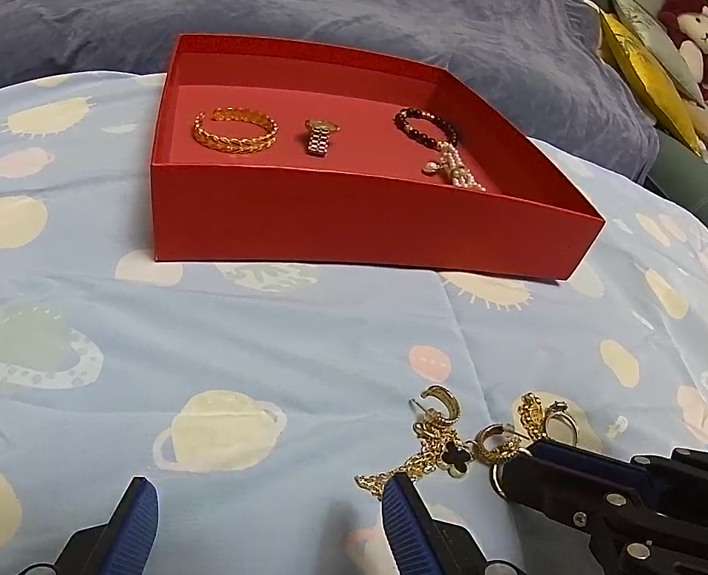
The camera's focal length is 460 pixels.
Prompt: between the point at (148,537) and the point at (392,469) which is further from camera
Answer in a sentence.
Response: From the camera's viewpoint, the farther of the point at (148,537) and the point at (392,469) is the point at (392,469).

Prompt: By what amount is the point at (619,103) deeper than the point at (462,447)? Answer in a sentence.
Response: In this image, the point at (619,103) is behind the point at (462,447) by roughly 919 mm.

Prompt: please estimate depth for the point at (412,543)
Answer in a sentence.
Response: The scene depth at the point at (412,543) is 90 mm.

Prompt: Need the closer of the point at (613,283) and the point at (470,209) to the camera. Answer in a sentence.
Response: Between the point at (613,283) and the point at (470,209), the lens is nearest to the point at (470,209).

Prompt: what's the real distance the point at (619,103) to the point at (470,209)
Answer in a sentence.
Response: Measured in 3D, the distance from the point at (619,103) to the point at (470,209) is 1237 mm.

